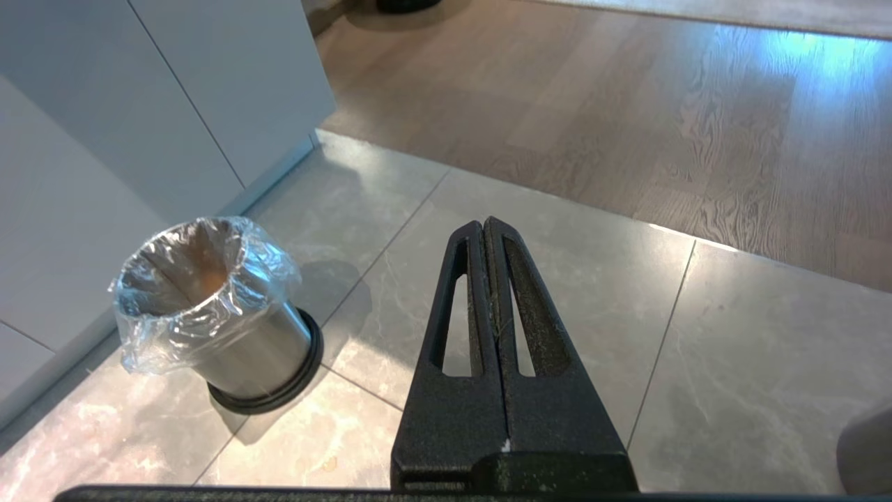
The trash bin — real length in cm? Use a full sentence.
The actual length of the trash bin is close to 34.5cm.
Looking at this photo, what's the depth of the trash bin in cm? Use a full sentence.
From where the picture was taken, the trash bin is about 60.2cm away.
